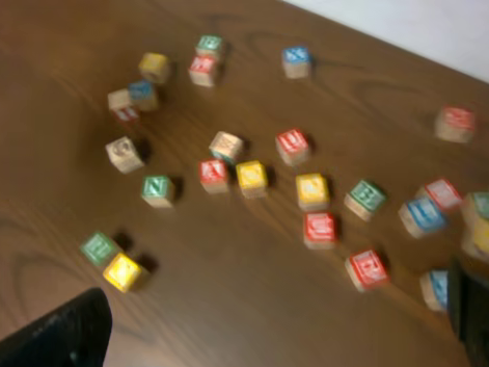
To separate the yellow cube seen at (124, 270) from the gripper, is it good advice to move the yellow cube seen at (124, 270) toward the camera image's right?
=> no
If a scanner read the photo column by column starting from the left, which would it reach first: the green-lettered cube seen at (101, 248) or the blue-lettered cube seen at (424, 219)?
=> the green-lettered cube
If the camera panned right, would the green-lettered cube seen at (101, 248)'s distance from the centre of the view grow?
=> yes
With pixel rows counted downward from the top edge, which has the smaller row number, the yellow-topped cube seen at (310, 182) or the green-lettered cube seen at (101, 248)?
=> the yellow-topped cube
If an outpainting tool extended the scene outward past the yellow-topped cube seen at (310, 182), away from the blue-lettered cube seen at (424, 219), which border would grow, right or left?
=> left
